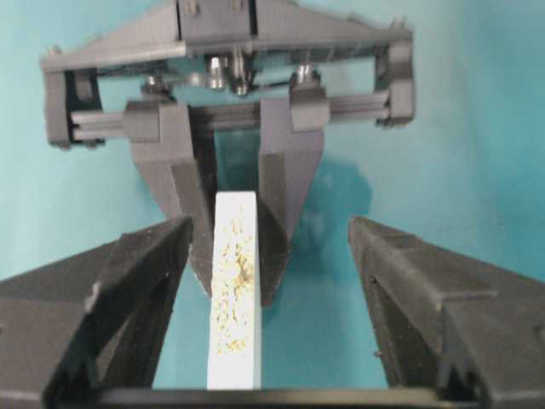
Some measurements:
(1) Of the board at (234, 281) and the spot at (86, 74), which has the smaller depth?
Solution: It's the board at (234, 281).
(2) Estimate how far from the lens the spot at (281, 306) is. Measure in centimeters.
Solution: Around 24.7 centimeters.
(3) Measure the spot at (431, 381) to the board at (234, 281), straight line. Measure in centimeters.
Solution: ~8.9 centimeters
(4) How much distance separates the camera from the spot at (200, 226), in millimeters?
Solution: Close to 217 millimeters.
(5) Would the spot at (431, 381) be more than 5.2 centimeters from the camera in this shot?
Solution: yes
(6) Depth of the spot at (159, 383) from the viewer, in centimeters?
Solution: Approximately 23.5 centimeters.
